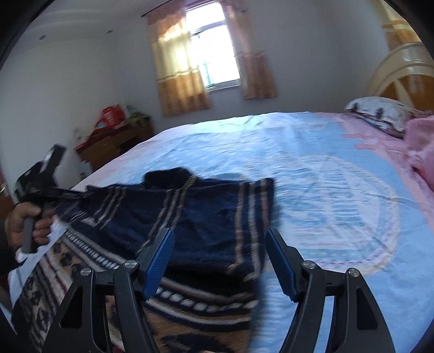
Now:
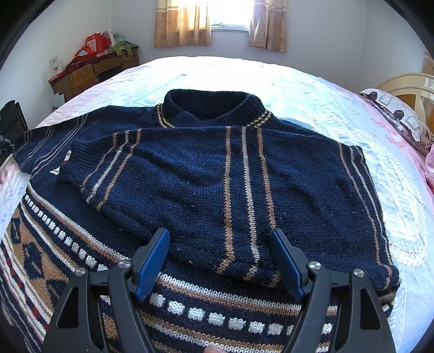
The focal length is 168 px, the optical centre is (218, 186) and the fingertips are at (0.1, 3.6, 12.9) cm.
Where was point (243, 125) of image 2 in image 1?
[179, 188]
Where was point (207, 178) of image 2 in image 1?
[148, 219]
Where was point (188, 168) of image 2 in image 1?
[142, 215]
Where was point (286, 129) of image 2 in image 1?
[205, 185]
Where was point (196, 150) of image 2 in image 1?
[149, 206]
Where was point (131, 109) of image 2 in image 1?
[129, 185]
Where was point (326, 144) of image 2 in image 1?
[226, 188]
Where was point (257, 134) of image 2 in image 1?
[182, 193]
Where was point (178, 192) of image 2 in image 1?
[137, 227]
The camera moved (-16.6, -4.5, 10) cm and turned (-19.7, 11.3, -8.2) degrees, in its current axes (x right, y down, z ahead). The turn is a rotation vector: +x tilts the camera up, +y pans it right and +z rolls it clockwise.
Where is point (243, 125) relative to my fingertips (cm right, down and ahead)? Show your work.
In image 1: (179, 188)
Lens distortion: small
Without the rotation = (179, 188) rotated by (19.7, -11.3, 8.2) degrees = (142, 117)
Parallax in x = 142 − 243 = -101 px
Pixels from centre = 142 − 218 = -76 px
Depth = (focal length × move right − pixels from centre × move ahead) ÷ parallax = (168 × (-16.6) − (-76) × 10) ÷ (-101) = (-2788.8 − (-760)) ÷ (-101) = -2028.8 ÷ (-101) = 20.1 cm
Right of the camera ≈ 3.2 cm
Down from the camera ≈ -7.7 cm
From the fingertips = (right, down, depth) − fingertips = (3.2, -7.7, 20.1) − (0.1, 3.6, 12.9) = (3.1, -11.3, 7.2) cm
Between the fingers? no
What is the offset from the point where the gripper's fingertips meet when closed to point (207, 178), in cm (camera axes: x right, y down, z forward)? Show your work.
In image 1: (148, 219)
Lens distortion: too large to triangulate
Estimated depth ≈ 14.8 cm
Right of the camera = (x − centre x) × depth ÷ focal length = (207 − 218) × 14.8 ÷ 168 = -1.0 cm
Down from the camera = (y − centre y) × depth ÷ focal length = (178 − 186) × 14.8 ÷ 168 = -0.7 cm
From the fingertips = (right, down, depth) − fingertips = (-1.0, -0.7, 14.8) − (0.1, 3.6, 12.9) = (-1.1, -4.3, 1.9) cm
Between the fingers? no
